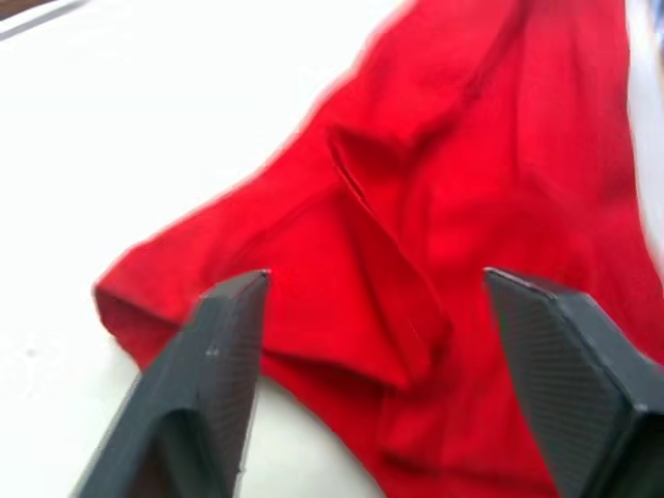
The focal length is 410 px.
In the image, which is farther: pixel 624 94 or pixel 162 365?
pixel 624 94

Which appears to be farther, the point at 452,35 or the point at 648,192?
the point at 452,35

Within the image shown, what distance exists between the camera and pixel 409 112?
234 mm

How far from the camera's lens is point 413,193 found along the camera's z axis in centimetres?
20.3

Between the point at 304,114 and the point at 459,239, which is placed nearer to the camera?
the point at 459,239

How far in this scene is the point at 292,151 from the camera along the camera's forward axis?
234 mm

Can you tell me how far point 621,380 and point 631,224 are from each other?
0.16 m

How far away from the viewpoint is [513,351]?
88 mm

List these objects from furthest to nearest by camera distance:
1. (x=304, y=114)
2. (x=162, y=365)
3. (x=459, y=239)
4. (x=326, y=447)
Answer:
1. (x=304, y=114)
2. (x=459, y=239)
3. (x=326, y=447)
4. (x=162, y=365)

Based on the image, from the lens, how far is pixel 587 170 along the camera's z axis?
8.12 inches

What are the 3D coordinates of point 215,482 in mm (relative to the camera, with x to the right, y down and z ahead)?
(-18, 37, 63)

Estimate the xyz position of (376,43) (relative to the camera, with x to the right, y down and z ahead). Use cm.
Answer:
(3.1, -14.6, 28.8)

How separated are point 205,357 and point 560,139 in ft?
0.75

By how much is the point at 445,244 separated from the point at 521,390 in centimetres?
10.1

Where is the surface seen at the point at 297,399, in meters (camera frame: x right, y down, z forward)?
(-0.012, 0.053, 0.142)

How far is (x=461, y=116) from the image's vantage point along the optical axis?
23.8cm

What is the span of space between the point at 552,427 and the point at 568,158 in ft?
0.60

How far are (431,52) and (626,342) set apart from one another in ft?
0.83

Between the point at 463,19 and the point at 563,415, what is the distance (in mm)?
288

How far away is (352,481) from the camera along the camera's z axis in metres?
0.13

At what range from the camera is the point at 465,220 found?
0.19 metres

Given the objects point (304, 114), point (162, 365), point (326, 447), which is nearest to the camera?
point (162, 365)

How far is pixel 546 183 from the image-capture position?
0.663 feet
